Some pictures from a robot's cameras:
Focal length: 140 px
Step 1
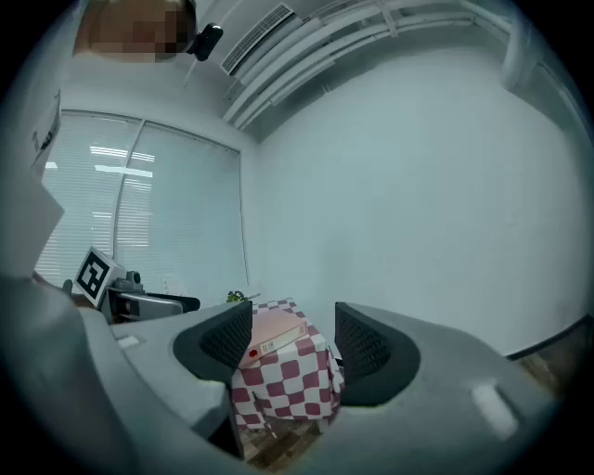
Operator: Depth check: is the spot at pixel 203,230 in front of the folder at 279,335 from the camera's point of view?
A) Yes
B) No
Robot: B) No
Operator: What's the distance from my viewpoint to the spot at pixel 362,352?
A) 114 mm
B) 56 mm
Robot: B) 56 mm
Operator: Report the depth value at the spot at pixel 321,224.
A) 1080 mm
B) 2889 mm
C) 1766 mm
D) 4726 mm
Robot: A) 1080 mm
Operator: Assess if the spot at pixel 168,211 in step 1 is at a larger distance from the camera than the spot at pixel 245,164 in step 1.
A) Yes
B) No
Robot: B) No
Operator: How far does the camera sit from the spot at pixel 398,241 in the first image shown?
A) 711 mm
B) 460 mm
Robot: A) 711 mm
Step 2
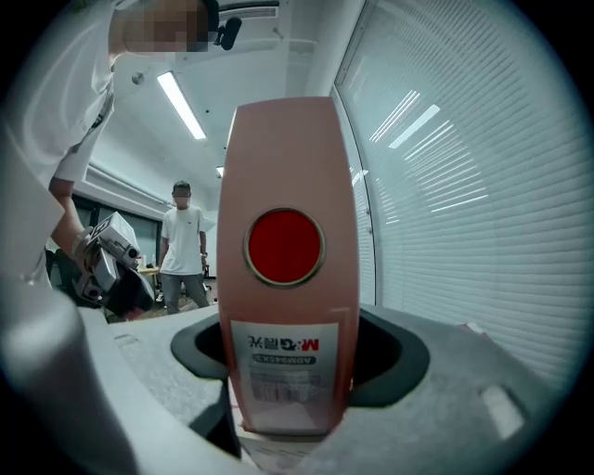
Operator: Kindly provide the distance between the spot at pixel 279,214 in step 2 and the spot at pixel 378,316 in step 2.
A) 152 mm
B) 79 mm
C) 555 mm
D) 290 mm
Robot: B) 79 mm
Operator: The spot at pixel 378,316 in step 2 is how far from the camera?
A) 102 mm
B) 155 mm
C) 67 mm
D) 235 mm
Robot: C) 67 mm
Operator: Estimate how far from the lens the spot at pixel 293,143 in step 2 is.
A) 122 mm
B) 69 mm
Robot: B) 69 mm
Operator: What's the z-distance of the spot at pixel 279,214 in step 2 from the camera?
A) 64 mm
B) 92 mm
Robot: A) 64 mm
